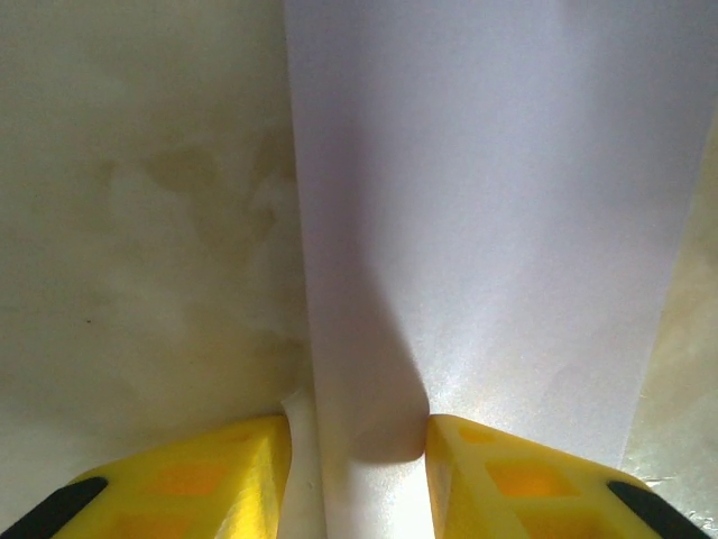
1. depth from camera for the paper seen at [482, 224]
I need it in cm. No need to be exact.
9cm
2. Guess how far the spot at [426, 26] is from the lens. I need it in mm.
70mm
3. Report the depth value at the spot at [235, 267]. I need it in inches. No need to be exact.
3in
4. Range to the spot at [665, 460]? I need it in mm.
142mm
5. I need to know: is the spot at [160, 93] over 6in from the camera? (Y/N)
N
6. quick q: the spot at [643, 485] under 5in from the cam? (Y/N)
Y
